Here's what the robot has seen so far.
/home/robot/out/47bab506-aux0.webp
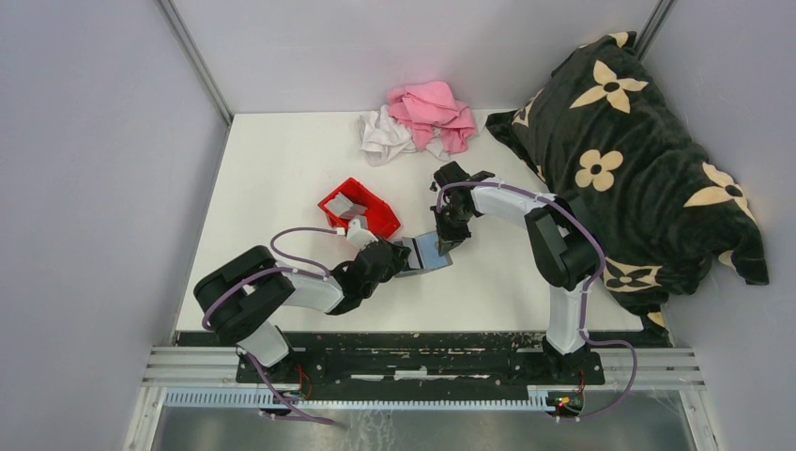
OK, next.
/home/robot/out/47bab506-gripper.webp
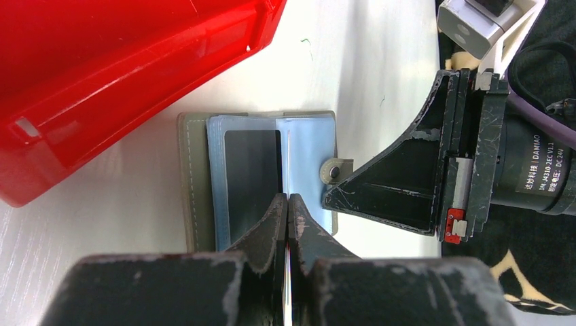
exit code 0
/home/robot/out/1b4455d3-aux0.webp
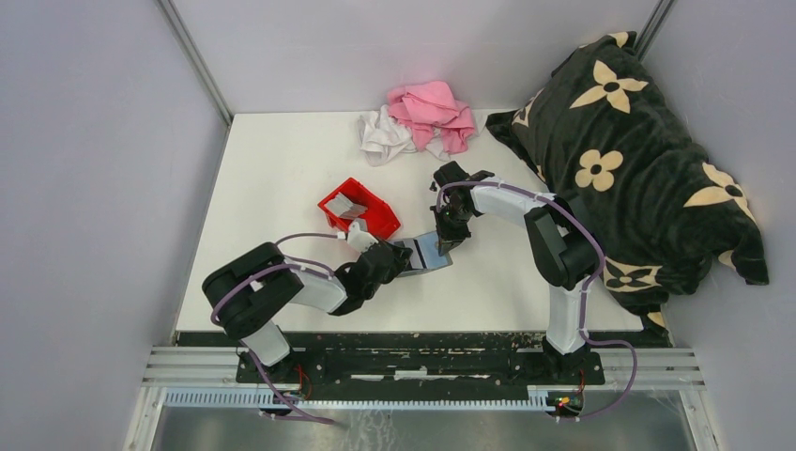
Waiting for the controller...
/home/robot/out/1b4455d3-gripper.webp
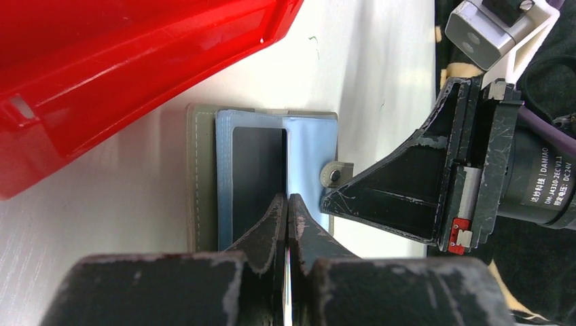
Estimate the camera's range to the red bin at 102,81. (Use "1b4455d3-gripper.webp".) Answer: ~7.2 centimetres.
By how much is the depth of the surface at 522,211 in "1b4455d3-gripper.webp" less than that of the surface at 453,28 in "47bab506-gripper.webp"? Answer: 3.1 centimetres.
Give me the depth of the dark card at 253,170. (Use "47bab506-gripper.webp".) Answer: ~17.0 centimetres.
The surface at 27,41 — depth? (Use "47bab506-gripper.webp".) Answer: ~10.1 centimetres.
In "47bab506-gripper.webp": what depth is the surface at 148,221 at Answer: ~13.4 centimetres.
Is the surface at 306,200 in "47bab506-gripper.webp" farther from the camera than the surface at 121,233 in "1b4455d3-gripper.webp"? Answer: Yes.
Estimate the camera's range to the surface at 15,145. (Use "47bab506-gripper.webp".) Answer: ~6.6 centimetres.
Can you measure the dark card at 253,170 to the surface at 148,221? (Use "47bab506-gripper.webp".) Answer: ~6.1 centimetres.
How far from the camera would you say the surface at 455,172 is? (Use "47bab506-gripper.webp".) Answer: ~16.1 centimetres.
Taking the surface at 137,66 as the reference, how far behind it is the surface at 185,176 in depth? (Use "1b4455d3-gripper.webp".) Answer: ~5.8 centimetres.
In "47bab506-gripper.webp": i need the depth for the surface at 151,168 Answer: ~13.4 centimetres.
